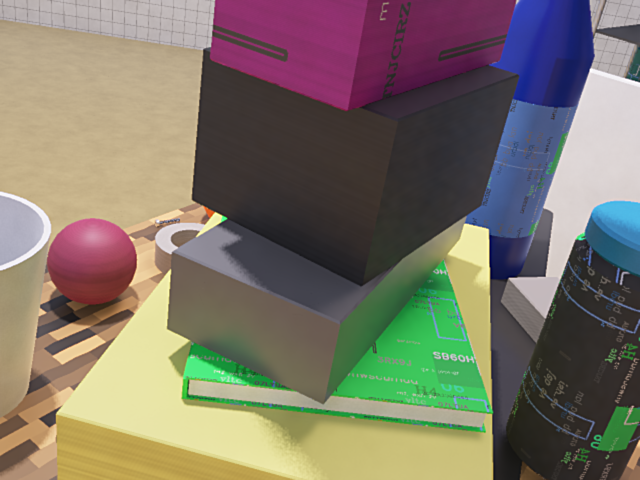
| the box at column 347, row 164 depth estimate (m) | 0.269 |
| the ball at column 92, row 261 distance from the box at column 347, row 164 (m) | 0.238 |
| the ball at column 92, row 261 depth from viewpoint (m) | 0.448 |
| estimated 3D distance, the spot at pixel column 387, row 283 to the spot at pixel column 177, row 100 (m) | 2.578 |
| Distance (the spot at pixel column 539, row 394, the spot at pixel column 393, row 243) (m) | 0.155 |
